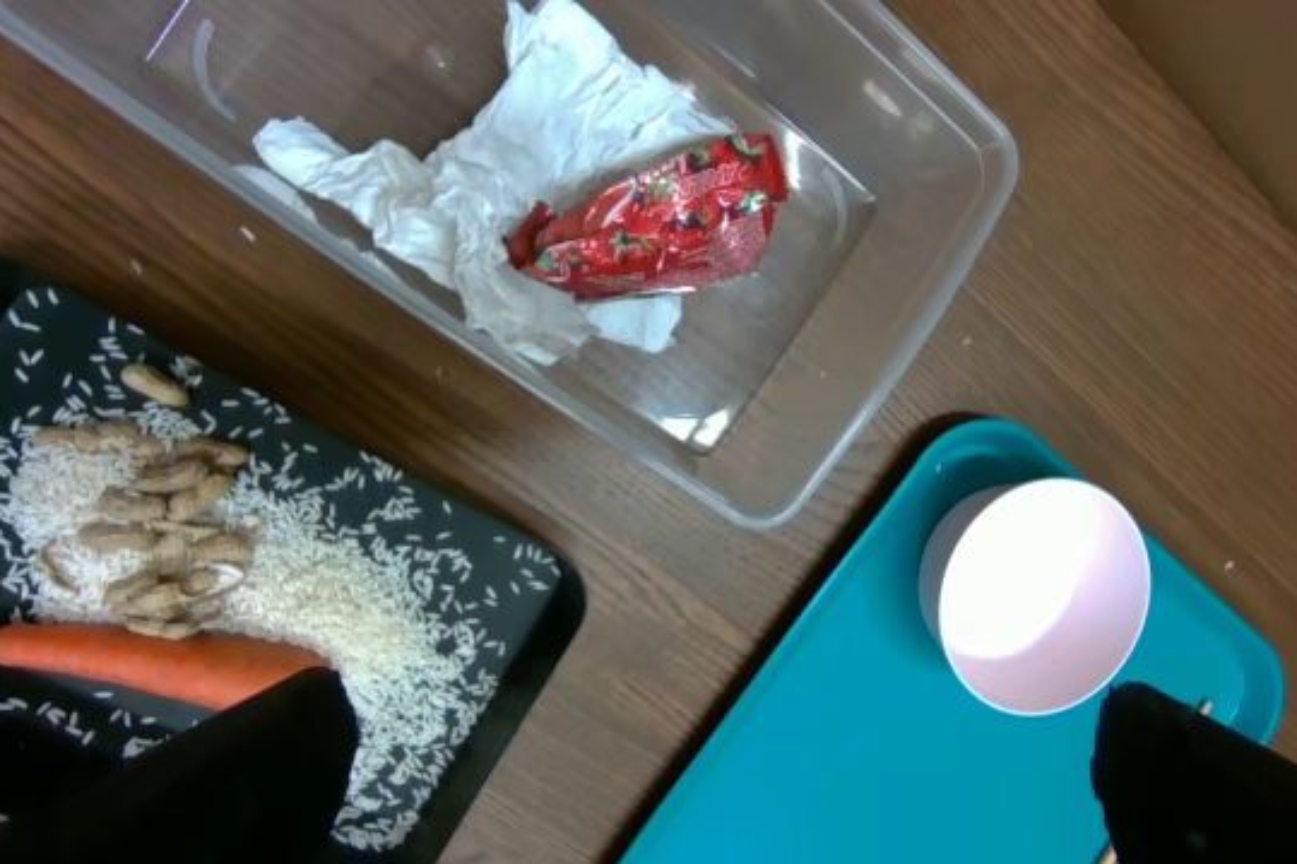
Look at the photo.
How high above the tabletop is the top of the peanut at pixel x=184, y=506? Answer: approx. 1.6 cm
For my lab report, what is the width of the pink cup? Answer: approx. 12.0 cm
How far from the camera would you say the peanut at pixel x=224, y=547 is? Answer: approx. 32.7 cm
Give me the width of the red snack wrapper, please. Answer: approx. 4.7 cm
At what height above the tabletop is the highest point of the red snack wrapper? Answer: approx. 6.0 cm
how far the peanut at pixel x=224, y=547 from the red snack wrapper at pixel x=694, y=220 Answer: approx. 24.0 cm
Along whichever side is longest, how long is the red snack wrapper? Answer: approx. 11.3 cm
